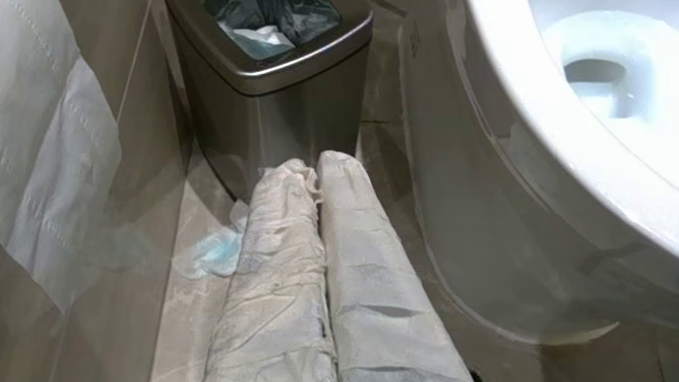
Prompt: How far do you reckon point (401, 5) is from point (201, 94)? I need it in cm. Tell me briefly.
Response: Just about 57.6 cm.

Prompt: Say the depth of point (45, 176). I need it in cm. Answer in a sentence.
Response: The depth is 25.1 cm.

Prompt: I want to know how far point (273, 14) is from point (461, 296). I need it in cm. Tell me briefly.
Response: Looks like 44.4 cm.

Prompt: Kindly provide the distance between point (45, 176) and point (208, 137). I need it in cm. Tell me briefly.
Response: Looks like 54.3 cm.

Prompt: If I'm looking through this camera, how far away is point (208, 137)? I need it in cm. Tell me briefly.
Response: Somewhere near 78.8 cm.

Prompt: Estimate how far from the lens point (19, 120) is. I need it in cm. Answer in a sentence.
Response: It's roughly 22.5 cm from the lens.

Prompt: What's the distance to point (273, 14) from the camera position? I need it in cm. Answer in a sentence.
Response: That's 80.8 cm.

